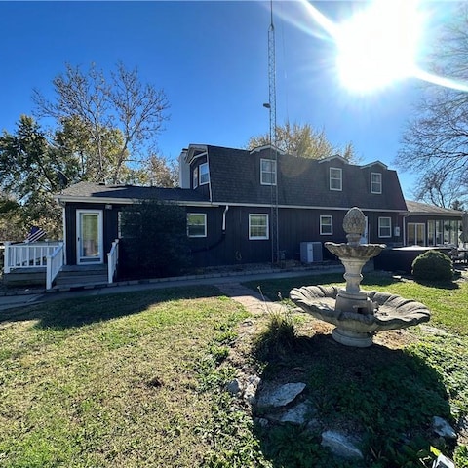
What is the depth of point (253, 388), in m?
2.951
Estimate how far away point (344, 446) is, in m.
2.213
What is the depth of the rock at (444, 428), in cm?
229.3
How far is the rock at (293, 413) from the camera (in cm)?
256.2
